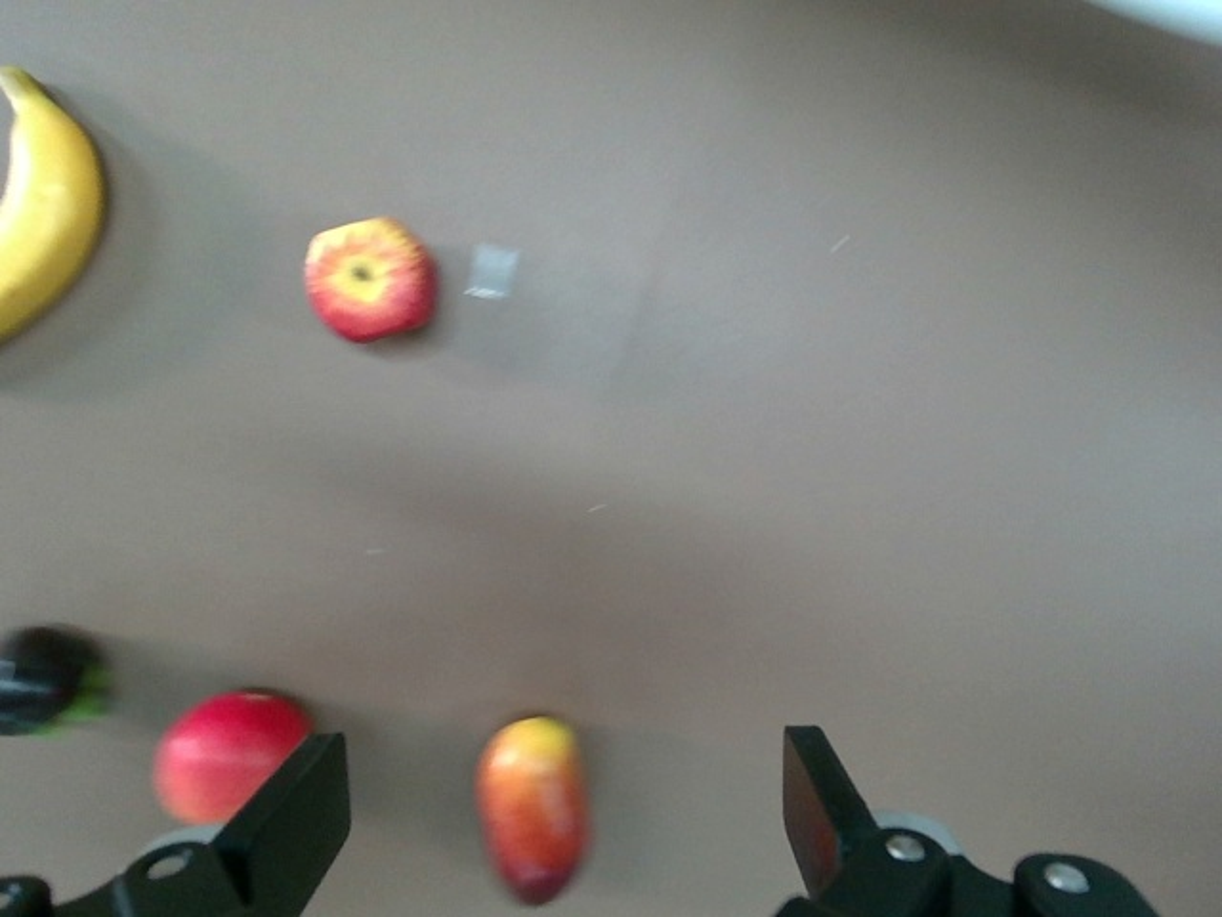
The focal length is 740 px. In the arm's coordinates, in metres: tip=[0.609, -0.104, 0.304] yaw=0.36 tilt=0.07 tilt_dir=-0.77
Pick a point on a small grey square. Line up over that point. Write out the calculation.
Small grey square: pixel (493, 266)
Going straight down, the gripper lands at: (586, 490)
Offset right in the picture ~ -0.055 m
Offset up in the picture ~ 0.141 m
Picture right, in the arm's axes = (cos(yaw), sin(yaw)) = (cos(0.36), sin(0.36)) = (0.936, 0.352)
Picture up, in the arm's axes = (-sin(yaw), cos(yaw)) = (-0.352, 0.936)
Move = offset right * picture right + offset up * picture up = -0.055 * (0.936, 0.352) + 0.141 * (-0.352, 0.936) = (-0.101, 0.113) m
Target = tip + move = (0.609, -0.104) + (-0.101, 0.113) = (0.508, 0.009) m
Distance to move = sqrt((-0.101)**2 + 0.113**2) = 0.152 m
Lined up already (within 0.02 m)? 0.152 >= 0.02, so no
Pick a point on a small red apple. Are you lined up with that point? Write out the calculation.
Small red apple: pixel (371, 276)
Going straight down, the gripper lands at: (586, 490)
Offset right in the picture ~ -0.112 m
Offset up in the picture ~ 0.130 m
Picture right, in the arm's axes = (cos(yaw), sin(yaw)) = (cos(0.36), sin(0.36)) = (0.936, 0.352)
Picture up, in the arm's axes = (-sin(yaw), cos(yaw)) = (-0.352, 0.936)
Move = offset right * picture right + offset up * picture up = -0.112 * (0.936, 0.352) + 0.130 * (-0.352, 0.936) = (-0.151, 0.082) m
Target = tip + move = (0.609, -0.104) + (-0.151, 0.082) = (0.458, -0.022) m
Distance to move = sqrt((-0.151)**2 + 0.082**2) = 0.172 m
Lined up (within 0.02 m)? 0.172 >= 0.02, so no
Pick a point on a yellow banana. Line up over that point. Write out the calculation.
Yellow banana: pixel (52, 201)
Going straight down, the gripper lands at: (586, 490)
Offset right in the picture ~ -0.295 m
Offset up in the picture ~ 0.176 m
Picture right, in the arm's axes = (cos(yaw), sin(yaw)) = (cos(0.36), sin(0.36)) = (0.936, 0.352)
Picture up, in the arm's axes = (-sin(yaw), cos(yaw)) = (-0.352, 0.936)
Move = offset right * picture right + offset up * picture up = -0.295 * (0.936, 0.352) + 0.176 * (-0.352, 0.936) = (-0.338, 0.061) m
Target = tip + move = (0.609, -0.104) + (-0.338, 0.061) = (0.271, -0.043) m
Distance to move = sqrt((-0.338)**2 + 0.061**2) = 0.343 m
Lined up already (within 0.02 m)? 0.343 >= 0.02, so no
